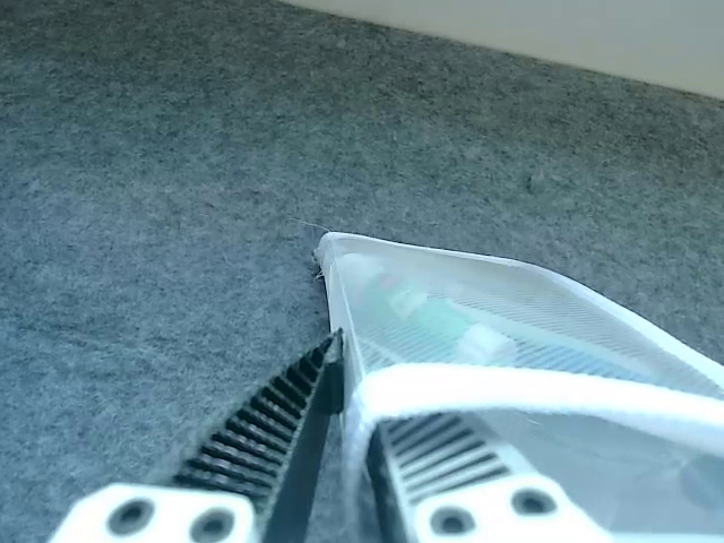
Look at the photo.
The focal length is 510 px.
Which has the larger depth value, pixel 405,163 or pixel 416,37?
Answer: Pixel 416,37
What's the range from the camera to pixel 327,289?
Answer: 291 mm
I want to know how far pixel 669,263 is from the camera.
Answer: 341 mm
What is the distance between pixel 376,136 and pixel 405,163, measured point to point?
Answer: 32 mm
